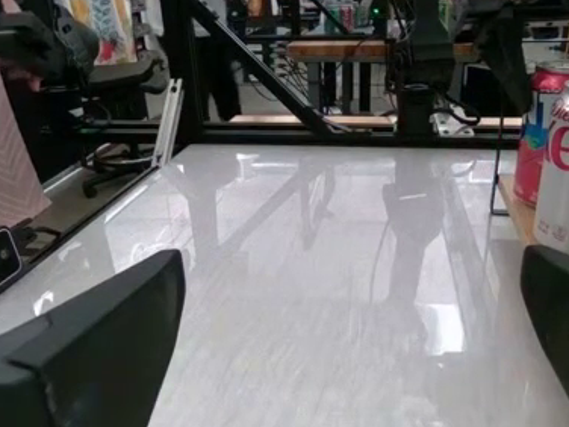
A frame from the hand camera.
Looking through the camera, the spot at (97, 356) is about 73 mm away.
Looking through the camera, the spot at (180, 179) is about 672 mm away.
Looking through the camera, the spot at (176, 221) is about 553 mm away.
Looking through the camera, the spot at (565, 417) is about 283 mm away.
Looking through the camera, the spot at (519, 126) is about 749 mm away.
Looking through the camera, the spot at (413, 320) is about 371 mm away.
